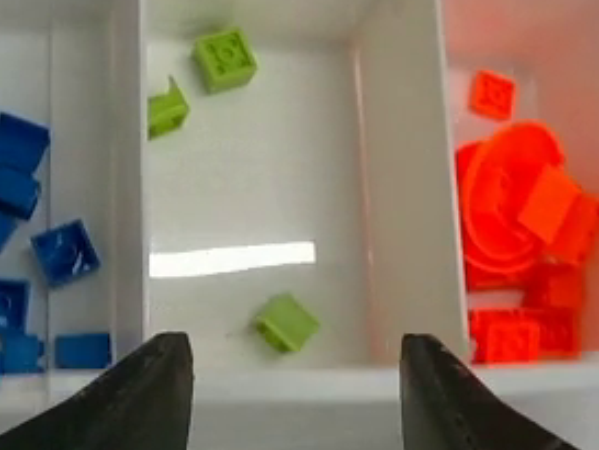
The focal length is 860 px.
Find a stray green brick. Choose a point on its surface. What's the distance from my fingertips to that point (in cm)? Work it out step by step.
Where the fingertips would meet: at (307, 352), depth ≈ 14.9 cm
Stray green brick: at (227, 60), depth ≈ 28.6 cm
Forward = object depth - fingertip depth = 28.6 - 14.9 = 13.7 cm
Right of the fingertips ≈ -3.2 cm
Down from the fingertips ≈ -8.2 cm
Straight-line distance = sqrt(forward^2 + right^2 + down^2) = sqrt(13.7^2 + (-3.2)^2 + (-8.2)^2) = 16.3 cm
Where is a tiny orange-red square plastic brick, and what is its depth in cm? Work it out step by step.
Pixel: (543, 214)
Edges: (534, 233), (563, 174)
Apparent span = sqrt((563 - 534)^2 + (233 - 174)^2) = 66 px
True span ≈ 2.2 cm
Distance from the camera = focal length * true span / apparent span = 860 * 2.2 / 66 = 28.7 cm
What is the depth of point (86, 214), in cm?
27.1
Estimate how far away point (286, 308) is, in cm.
27.6
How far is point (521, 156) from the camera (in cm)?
28.7
